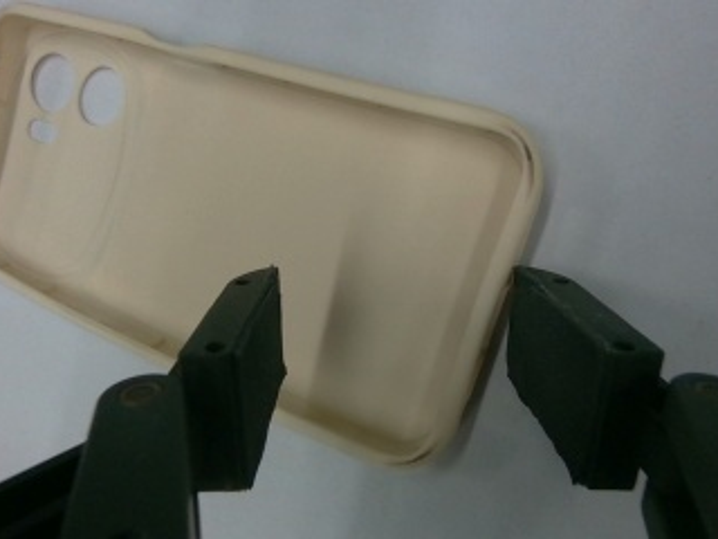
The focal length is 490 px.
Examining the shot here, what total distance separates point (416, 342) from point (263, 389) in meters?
0.05

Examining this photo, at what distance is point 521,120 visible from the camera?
112mm

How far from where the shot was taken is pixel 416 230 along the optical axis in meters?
0.12

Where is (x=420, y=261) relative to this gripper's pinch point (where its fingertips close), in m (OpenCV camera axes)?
(0.006, -0.010, 0.007)

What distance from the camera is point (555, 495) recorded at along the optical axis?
0.368 ft

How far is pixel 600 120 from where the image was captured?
0.11 m

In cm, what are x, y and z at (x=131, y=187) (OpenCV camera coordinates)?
(-7.0, -2.5, 14.8)

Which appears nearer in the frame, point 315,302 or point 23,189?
point 315,302

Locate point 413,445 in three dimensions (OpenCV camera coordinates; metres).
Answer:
(0.014, 0.043, 0.120)

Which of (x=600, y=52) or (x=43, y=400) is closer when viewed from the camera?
(x=600, y=52)

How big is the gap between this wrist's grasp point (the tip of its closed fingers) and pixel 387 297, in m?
0.01

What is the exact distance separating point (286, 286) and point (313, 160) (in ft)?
0.11

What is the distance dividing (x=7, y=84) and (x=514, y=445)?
19.7cm

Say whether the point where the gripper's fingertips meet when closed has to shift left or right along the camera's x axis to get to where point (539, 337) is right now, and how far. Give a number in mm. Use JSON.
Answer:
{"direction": "right", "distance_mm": 23}

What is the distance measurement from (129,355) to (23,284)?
0.04 m

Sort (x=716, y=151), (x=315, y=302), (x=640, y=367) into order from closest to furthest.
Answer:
(x=640, y=367) → (x=716, y=151) → (x=315, y=302)

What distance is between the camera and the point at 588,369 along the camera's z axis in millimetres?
71

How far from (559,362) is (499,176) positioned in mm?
51

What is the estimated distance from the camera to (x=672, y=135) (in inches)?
4.03

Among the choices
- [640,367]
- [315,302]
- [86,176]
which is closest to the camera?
[640,367]

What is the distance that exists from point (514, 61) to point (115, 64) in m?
0.12

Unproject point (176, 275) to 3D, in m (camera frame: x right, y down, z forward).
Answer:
(-0.054, 0.002, 0.144)

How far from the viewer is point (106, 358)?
0.15 meters

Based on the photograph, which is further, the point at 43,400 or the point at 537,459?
the point at 43,400

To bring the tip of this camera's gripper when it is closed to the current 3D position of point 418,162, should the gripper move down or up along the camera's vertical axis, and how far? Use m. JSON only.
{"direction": "up", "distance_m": 0.034}

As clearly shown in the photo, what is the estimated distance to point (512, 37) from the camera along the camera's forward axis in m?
0.11

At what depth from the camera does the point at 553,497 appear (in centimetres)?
11.2
